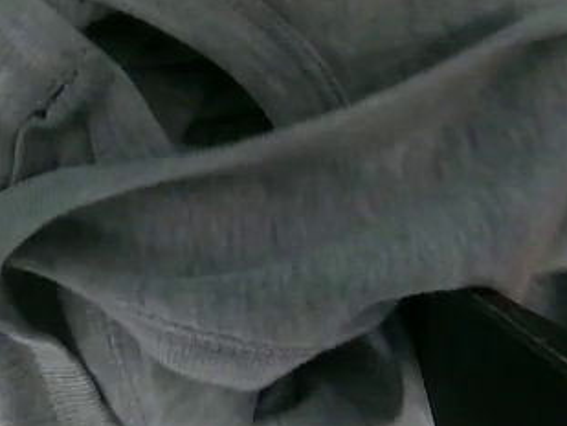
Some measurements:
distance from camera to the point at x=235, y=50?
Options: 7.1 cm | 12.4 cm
12.4 cm
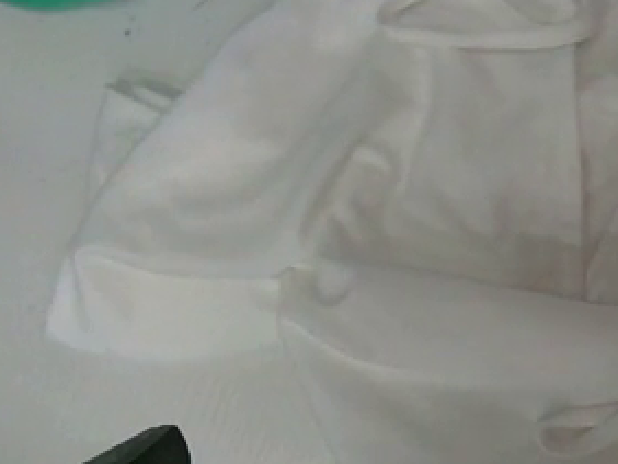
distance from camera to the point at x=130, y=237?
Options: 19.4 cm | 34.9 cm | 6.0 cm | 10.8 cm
34.9 cm
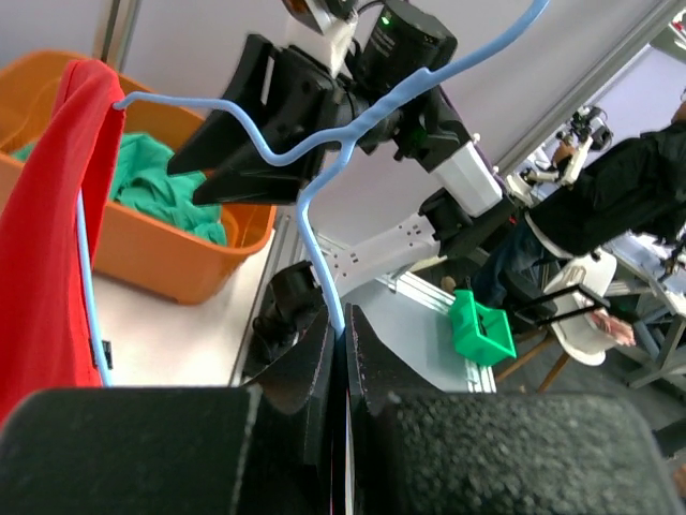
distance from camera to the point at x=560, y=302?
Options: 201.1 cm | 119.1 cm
201.1 cm
